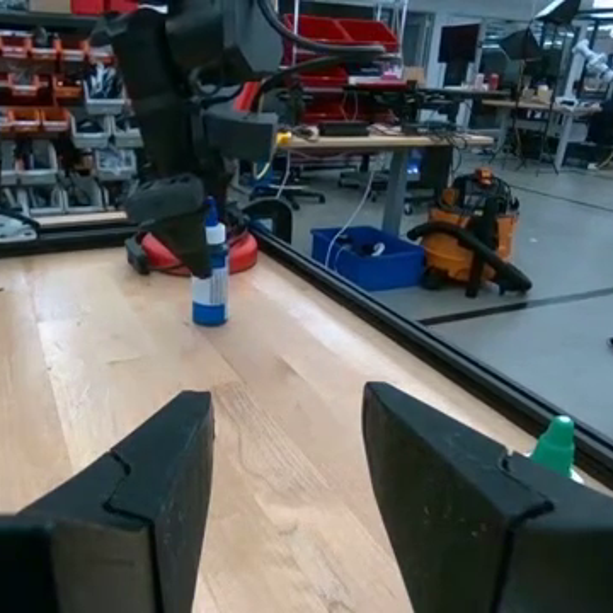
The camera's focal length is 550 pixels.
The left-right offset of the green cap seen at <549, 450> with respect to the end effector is 100 mm right.
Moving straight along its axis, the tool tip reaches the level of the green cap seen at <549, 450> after 68 mm.
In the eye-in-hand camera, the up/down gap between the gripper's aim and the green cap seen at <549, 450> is 59 mm down.
